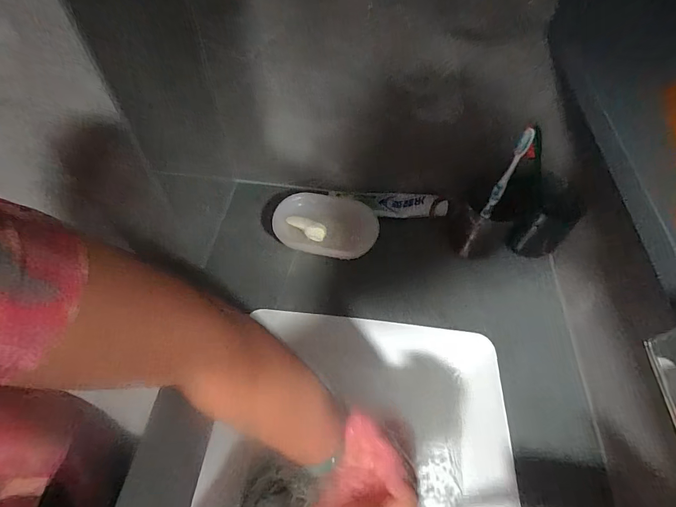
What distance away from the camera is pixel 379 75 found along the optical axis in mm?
477

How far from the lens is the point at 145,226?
1.382 feet

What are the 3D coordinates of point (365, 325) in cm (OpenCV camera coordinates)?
(3.7, 9.9, 49.2)

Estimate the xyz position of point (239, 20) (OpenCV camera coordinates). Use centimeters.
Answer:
(-11.4, -27.0, 41.6)

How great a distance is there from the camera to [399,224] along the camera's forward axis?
0.593m

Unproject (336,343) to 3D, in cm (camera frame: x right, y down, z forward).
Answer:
(-0.2, 12.6, 50.4)

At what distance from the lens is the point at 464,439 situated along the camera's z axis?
0.494 m

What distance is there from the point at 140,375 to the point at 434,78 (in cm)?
46.4

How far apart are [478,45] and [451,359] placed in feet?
1.323

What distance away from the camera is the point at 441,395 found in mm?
530

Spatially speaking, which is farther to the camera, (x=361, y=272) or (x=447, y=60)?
(x=361, y=272)

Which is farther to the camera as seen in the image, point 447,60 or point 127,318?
point 447,60

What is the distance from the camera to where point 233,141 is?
0.590 metres

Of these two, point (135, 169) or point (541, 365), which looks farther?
point (541, 365)

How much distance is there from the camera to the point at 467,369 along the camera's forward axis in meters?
0.507

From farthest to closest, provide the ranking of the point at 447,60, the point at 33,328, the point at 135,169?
the point at 447,60, the point at 135,169, the point at 33,328

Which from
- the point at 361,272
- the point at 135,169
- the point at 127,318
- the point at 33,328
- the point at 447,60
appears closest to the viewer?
the point at 33,328

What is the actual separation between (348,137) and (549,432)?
0.478 m

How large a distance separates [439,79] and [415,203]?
19.3 centimetres

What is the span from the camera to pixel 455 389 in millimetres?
525

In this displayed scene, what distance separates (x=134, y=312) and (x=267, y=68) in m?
0.373

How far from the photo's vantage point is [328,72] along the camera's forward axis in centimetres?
47.5

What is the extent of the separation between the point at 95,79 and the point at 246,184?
0.347 metres
